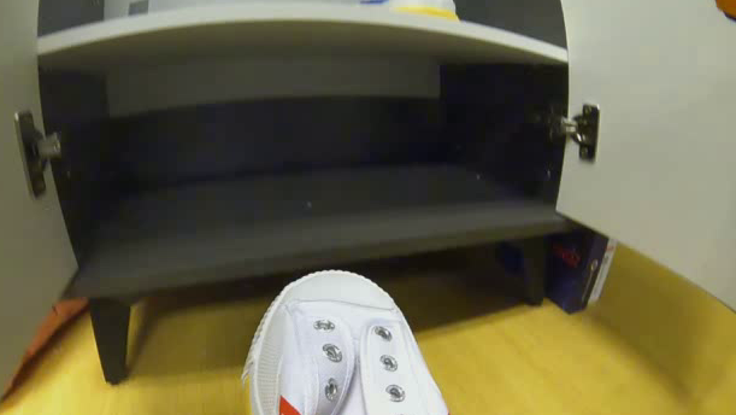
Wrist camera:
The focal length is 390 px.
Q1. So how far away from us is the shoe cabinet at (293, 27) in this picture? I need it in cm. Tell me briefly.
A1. Approximately 25.4 cm.

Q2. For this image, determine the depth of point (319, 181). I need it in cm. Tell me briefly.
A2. 44.3 cm, roughly.

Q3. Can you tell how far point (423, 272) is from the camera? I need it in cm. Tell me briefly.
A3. Roughly 49.5 cm.

